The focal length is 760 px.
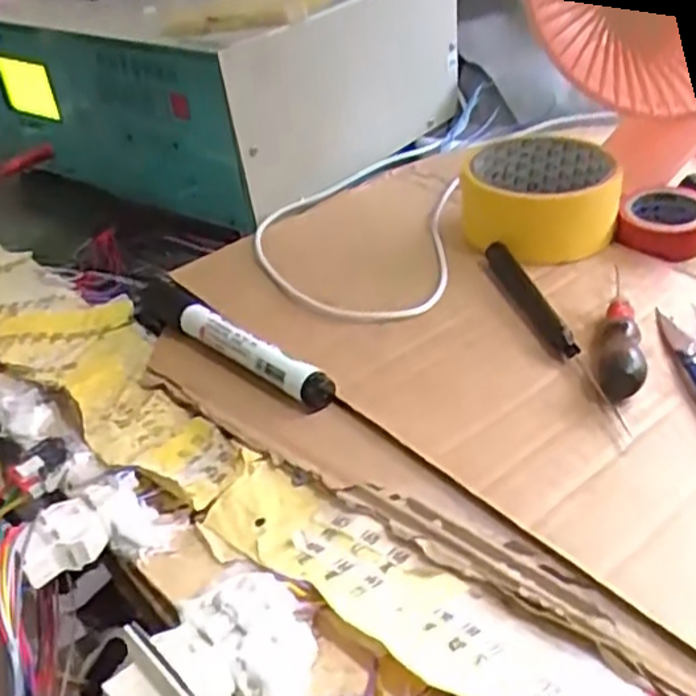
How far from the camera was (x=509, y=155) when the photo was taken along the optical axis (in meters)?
0.474

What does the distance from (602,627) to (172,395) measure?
21.0 cm

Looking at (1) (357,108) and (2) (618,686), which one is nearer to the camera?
(2) (618,686)

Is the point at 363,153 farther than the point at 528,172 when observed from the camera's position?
Yes

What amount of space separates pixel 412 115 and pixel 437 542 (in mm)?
415

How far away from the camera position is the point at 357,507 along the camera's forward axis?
11.49 inches

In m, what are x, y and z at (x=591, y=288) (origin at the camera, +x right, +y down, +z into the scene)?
(0.127, -0.031, 0.396)

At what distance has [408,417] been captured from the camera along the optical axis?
12.63 inches

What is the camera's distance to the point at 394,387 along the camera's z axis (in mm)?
340

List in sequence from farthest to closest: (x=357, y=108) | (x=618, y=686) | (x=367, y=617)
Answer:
(x=357, y=108)
(x=367, y=617)
(x=618, y=686)

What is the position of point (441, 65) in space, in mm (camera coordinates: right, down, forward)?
(75, -226, 607)

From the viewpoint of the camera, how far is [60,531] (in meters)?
0.283

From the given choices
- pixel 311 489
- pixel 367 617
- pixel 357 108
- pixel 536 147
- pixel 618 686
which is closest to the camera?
pixel 618 686

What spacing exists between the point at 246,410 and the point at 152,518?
0.200 ft

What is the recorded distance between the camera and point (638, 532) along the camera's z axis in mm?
267

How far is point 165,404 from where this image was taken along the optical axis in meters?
0.354

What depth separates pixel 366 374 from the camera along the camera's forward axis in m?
0.349

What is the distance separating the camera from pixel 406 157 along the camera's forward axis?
22.32 inches

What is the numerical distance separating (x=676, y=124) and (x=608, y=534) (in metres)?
0.283

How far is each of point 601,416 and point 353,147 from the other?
0.329 m

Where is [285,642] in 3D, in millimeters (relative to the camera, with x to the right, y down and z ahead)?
(-20, 93, 243)

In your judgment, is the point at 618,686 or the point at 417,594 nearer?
the point at 618,686

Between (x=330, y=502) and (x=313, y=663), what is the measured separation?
2.55 inches
